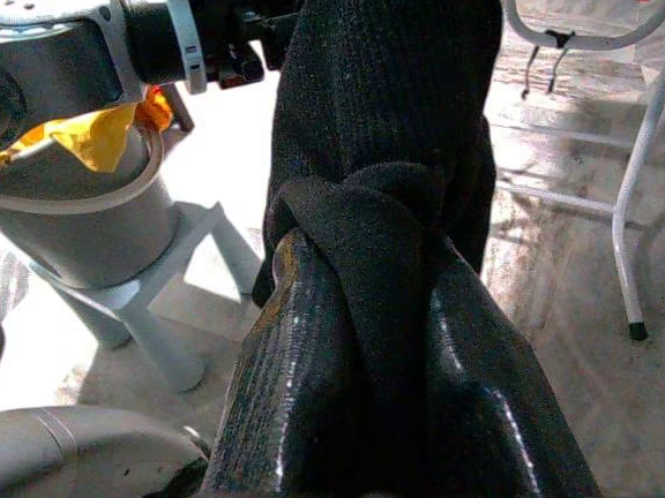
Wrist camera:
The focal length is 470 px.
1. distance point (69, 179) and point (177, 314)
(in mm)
508 millimetres or so.
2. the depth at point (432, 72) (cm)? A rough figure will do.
I'd say 8 centimetres.
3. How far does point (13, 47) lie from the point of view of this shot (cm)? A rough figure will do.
I'd estimate 21 centimetres.
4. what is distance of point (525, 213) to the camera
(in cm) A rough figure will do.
Roughly 105 centimetres.
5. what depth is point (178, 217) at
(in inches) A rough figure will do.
Somewhere near 34 inches.
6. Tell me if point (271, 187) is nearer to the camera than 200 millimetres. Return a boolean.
True
